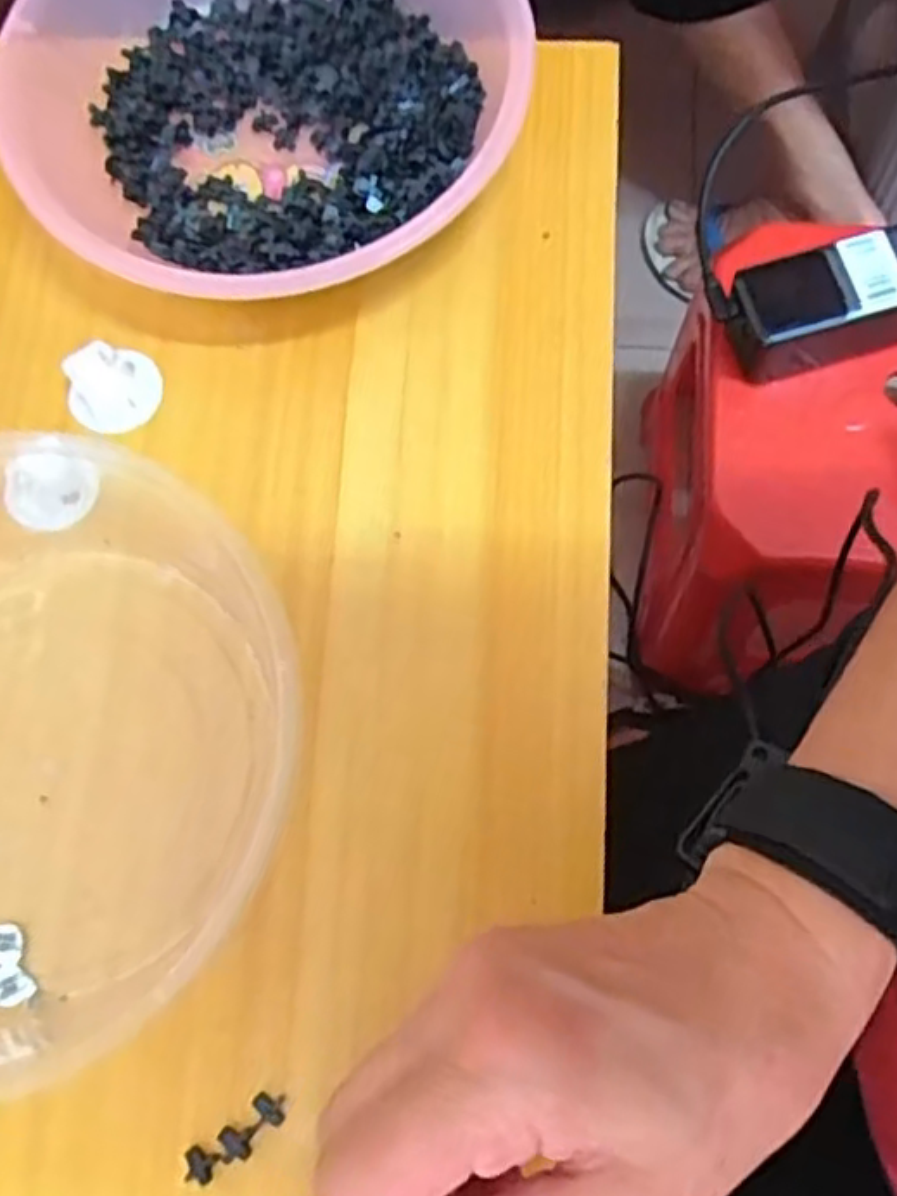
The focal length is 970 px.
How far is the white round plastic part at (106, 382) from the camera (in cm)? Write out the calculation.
Endpoints: (66, 389), (164, 389)
Actual size ~ 3.5 cm
Apparent size = 164 - 66 = 98 px
Depth = focal length * actual size / apparent size = 970 * 3.5 / 98 = 34.6 cm
